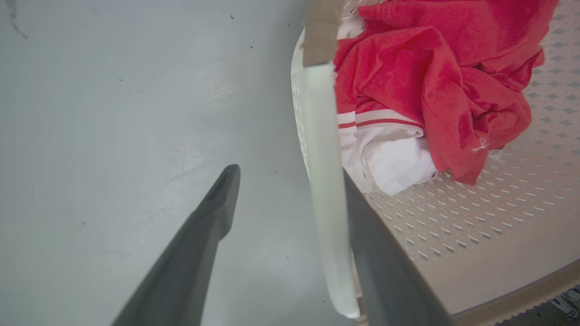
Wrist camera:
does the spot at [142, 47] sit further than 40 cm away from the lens Nope
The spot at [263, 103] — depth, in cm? 22.3 cm
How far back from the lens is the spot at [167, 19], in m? 0.202 m
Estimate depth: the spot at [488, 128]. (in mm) 203 mm
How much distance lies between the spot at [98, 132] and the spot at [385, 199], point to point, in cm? 31.5 cm
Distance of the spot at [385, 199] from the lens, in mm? 252 mm
